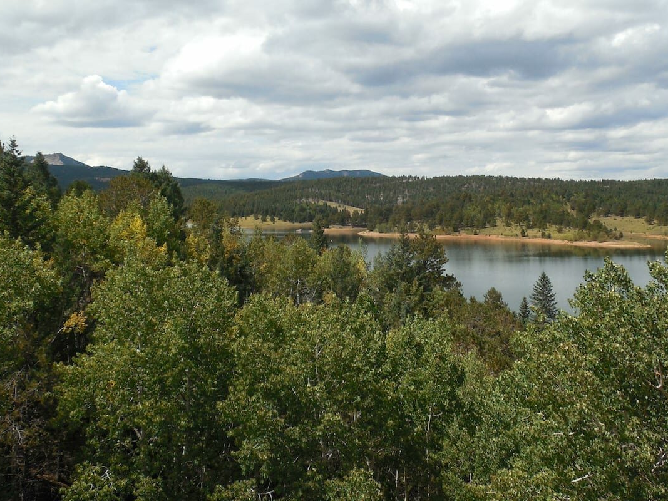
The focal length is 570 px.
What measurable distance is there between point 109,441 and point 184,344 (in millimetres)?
3811

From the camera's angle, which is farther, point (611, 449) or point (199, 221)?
point (199, 221)

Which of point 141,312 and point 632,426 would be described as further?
point 141,312

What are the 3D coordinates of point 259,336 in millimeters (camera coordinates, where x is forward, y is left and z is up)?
(17728, 2241, -2638)

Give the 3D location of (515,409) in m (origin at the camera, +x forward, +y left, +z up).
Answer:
(16.67, -5.48, -4.81)

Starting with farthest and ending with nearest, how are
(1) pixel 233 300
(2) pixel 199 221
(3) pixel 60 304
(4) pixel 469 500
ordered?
(2) pixel 199 221 > (3) pixel 60 304 > (1) pixel 233 300 > (4) pixel 469 500

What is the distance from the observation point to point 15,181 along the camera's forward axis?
94.1 ft

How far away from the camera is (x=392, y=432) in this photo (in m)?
16.8

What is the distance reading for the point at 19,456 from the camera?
1843 cm

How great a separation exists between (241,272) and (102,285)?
1130 inches

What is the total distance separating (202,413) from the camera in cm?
1605

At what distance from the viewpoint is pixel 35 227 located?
2962 centimetres

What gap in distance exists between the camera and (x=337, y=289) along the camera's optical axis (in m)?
55.1

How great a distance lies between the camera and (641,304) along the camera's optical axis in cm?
1312

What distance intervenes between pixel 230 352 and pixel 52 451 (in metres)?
7.41

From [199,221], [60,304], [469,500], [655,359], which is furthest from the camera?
[199,221]

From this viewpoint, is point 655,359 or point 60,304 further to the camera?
point 60,304

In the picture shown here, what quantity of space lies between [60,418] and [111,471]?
2393 mm

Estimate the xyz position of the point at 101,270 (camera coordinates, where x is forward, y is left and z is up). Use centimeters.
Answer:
(2942, 1136, -98)

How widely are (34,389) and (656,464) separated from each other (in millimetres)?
16974

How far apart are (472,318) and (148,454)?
37.0 m

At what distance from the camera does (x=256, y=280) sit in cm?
5269

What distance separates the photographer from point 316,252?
70742 mm
